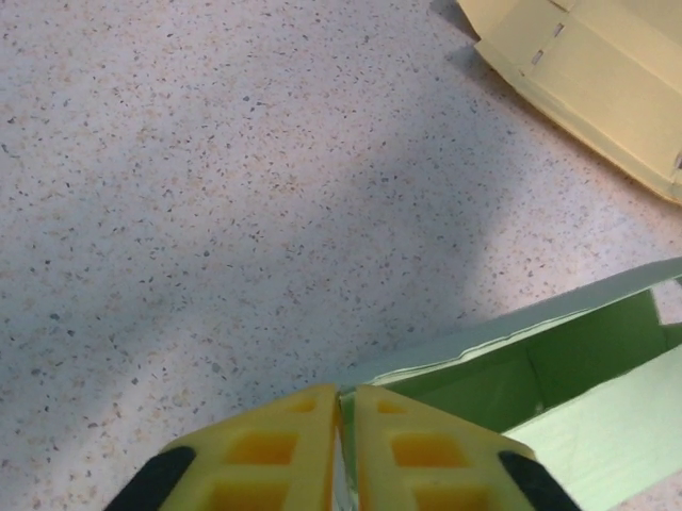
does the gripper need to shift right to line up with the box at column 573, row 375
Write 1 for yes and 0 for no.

1

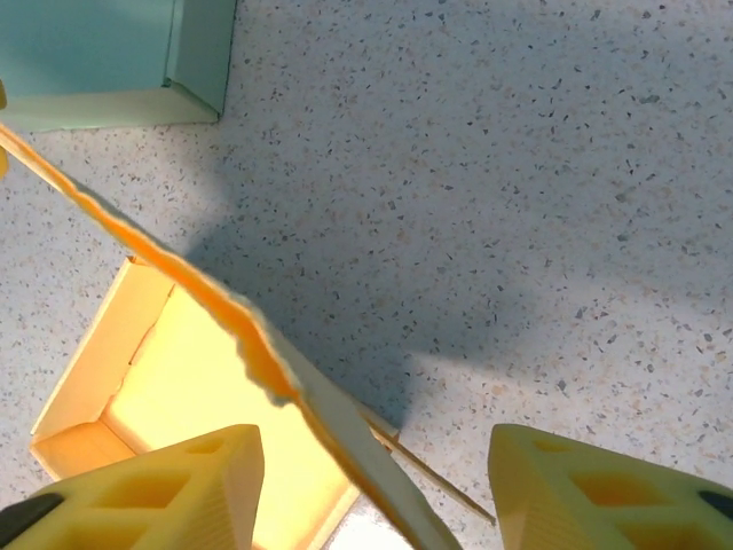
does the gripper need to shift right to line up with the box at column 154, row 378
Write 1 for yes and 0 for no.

0

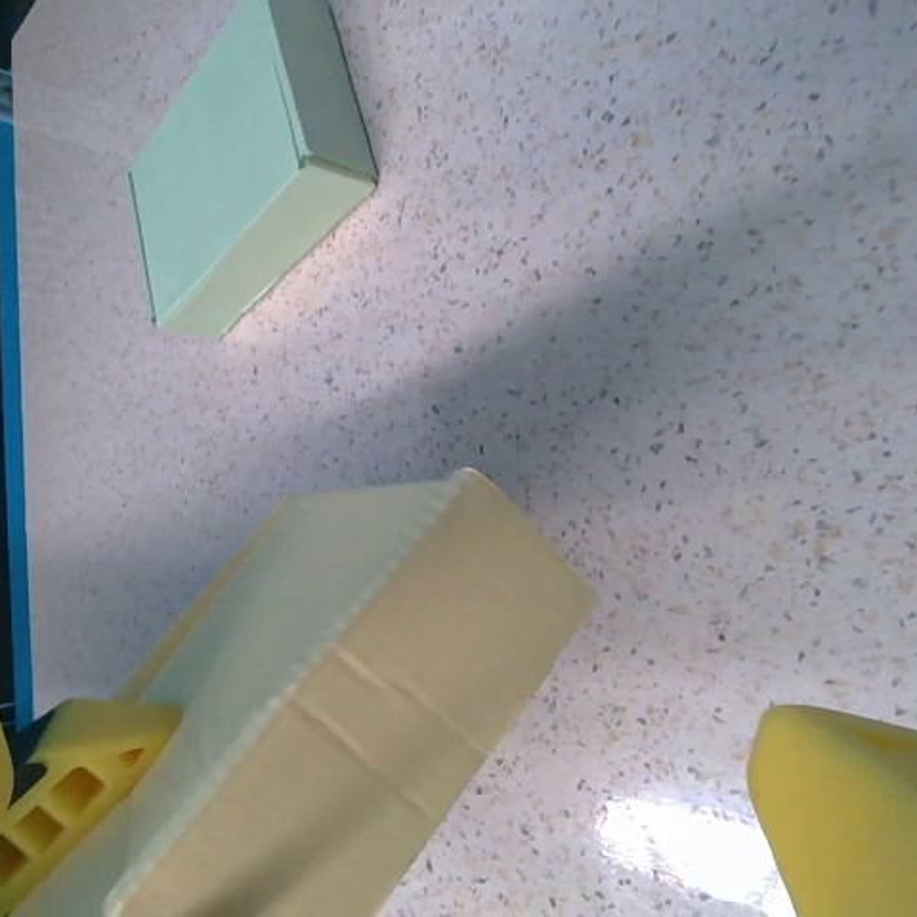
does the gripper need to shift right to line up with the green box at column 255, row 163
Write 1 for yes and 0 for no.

0

